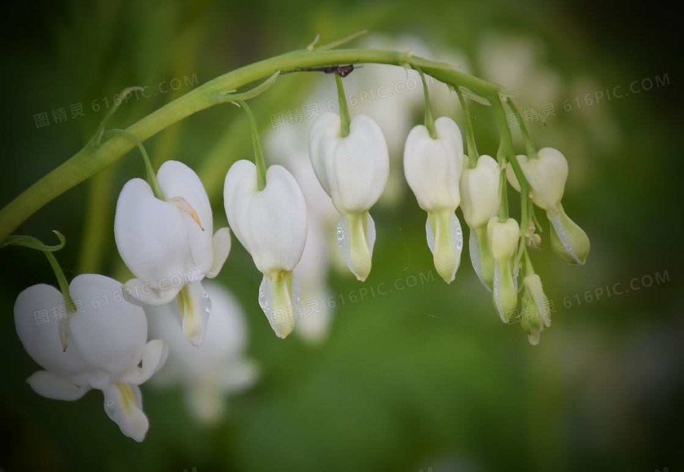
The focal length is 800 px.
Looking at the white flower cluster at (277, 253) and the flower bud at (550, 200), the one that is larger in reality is the white flower cluster.
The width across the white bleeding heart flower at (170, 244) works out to 16 mm.
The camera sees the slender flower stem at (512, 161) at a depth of 126 mm.
